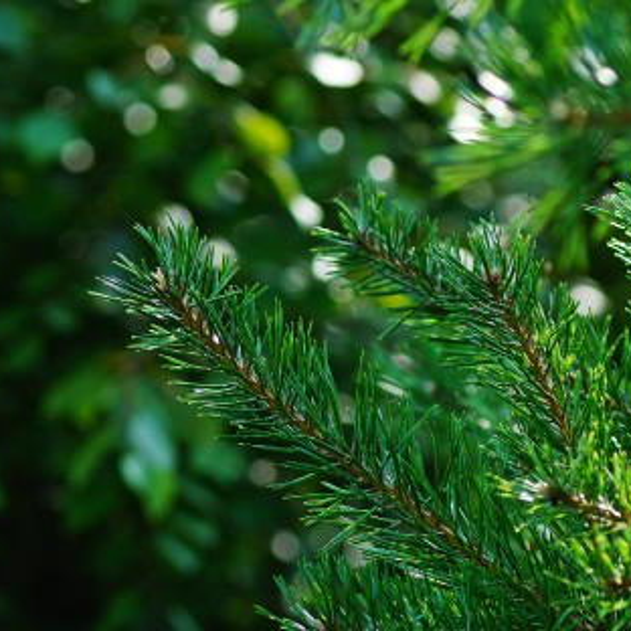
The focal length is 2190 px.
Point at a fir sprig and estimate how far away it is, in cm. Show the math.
Pixel: (318, 421)
Endpoints: (124, 259), (545, 615)
Size in the image = √((545 − 124)² + (615 − 259)²) = 551 px
Actual size ≈ 25.0 cm
Distance from the camera = focal length × actual size ÷ size in the image = 2190 × 25.0 ÷ 551 = 99.4 cm
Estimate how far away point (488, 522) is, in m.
0.987
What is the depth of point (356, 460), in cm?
99.5
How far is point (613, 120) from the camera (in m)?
1.319
